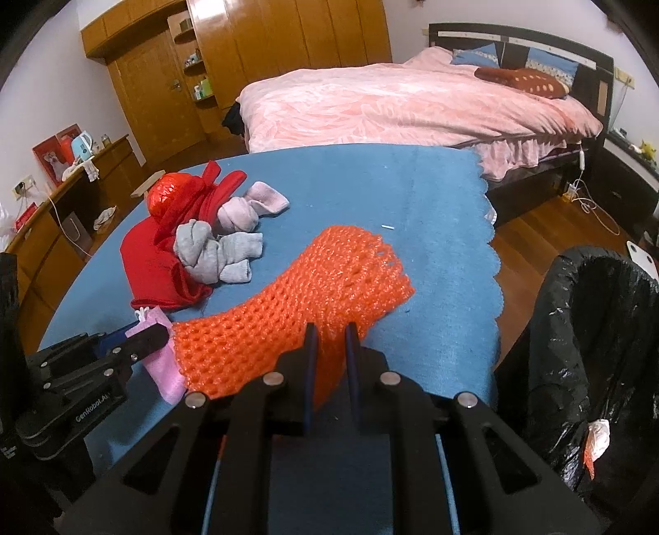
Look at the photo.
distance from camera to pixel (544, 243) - 76 cm
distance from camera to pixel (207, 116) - 239 cm
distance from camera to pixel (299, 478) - 10 cm
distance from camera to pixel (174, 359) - 14 cm
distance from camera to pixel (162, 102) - 219 cm
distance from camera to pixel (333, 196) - 26 cm
